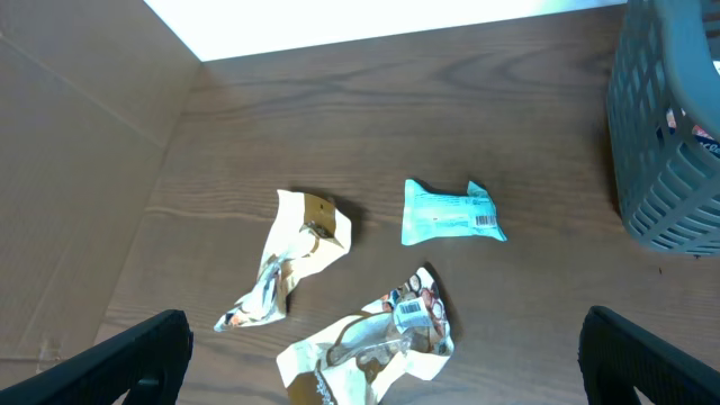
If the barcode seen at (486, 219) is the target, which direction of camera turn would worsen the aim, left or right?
left
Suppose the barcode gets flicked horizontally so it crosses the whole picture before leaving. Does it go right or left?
left
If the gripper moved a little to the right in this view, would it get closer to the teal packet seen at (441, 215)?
yes
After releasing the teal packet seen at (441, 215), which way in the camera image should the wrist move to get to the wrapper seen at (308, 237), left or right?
left
